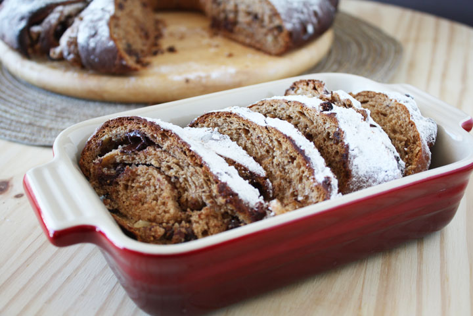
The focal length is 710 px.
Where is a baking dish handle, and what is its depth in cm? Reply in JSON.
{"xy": [62, 204], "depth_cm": 43.8}
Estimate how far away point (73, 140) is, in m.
0.515
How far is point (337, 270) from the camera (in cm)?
49.0
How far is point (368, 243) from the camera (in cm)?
47.9
